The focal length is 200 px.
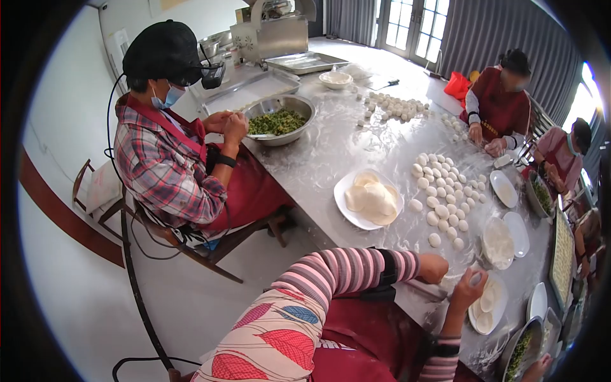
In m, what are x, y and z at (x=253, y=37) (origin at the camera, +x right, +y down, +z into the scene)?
(-0.400, -1.003, 0.922)

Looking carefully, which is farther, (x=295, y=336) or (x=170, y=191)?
(x=170, y=191)

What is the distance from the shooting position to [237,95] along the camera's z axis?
933 millimetres

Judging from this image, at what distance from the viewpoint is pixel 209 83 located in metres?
0.35

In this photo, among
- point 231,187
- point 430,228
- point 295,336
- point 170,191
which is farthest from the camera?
point 231,187

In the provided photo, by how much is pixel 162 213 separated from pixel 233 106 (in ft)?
2.06

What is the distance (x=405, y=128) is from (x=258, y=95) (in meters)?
0.71

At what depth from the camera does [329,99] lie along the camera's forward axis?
85.3 centimetres

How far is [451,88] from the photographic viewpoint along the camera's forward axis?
2124mm

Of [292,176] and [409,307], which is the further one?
[292,176]

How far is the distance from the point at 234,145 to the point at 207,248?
0.36 metres

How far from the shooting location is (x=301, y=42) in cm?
112.0

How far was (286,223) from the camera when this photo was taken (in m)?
1.06

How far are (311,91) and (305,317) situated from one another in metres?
0.97

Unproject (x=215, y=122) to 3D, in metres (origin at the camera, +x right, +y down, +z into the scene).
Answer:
(-0.337, -0.236, 0.566)

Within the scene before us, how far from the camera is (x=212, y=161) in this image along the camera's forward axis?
513 mm

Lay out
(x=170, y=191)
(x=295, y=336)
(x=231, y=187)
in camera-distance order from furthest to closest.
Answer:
(x=231, y=187) > (x=170, y=191) > (x=295, y=336)

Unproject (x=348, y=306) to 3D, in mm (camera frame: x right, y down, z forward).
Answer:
(82, 280, 419)

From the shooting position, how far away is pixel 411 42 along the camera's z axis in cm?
309.3

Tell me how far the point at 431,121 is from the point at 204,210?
1.00 metres

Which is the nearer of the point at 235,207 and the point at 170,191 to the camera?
the point at 170,191

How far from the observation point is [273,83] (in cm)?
95.0

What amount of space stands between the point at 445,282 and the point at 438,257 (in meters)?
0.14
